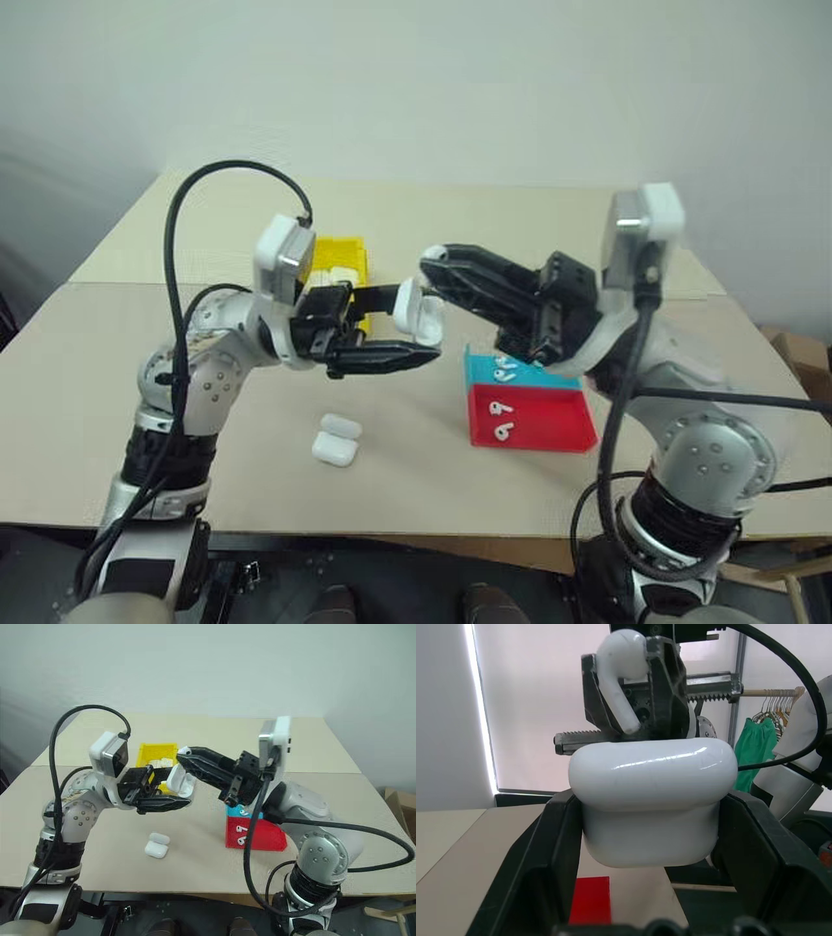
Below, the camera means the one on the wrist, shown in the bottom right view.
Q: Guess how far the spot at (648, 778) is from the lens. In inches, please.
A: ~2.9 in.
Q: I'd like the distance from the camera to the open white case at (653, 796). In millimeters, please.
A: ~76 mm.
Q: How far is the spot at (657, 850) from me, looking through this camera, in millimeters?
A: ~92 mm.
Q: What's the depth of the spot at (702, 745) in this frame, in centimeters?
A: ~7.8 cm.
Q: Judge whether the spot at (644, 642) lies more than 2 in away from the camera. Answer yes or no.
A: Yes.
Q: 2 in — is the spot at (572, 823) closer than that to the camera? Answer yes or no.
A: No.
